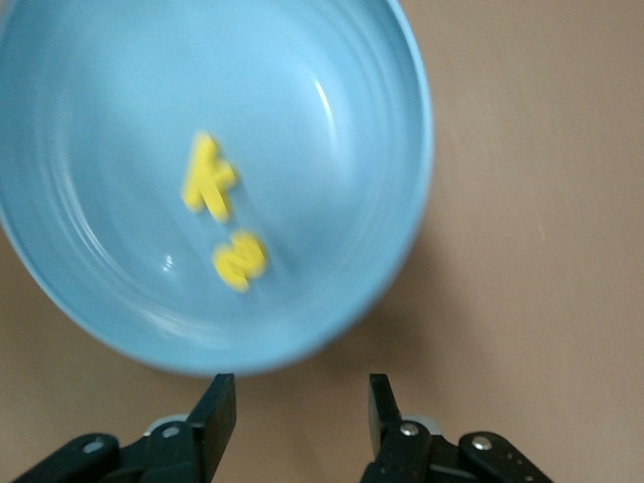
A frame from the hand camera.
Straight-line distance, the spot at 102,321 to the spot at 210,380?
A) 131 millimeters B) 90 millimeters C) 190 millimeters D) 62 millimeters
D

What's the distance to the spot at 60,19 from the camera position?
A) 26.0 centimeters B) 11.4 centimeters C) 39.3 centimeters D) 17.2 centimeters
D

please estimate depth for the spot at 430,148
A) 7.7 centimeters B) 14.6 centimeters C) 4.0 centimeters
B

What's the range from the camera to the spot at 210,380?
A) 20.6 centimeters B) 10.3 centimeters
A

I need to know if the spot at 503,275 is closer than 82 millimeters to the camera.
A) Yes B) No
B

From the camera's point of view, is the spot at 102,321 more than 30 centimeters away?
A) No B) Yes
A

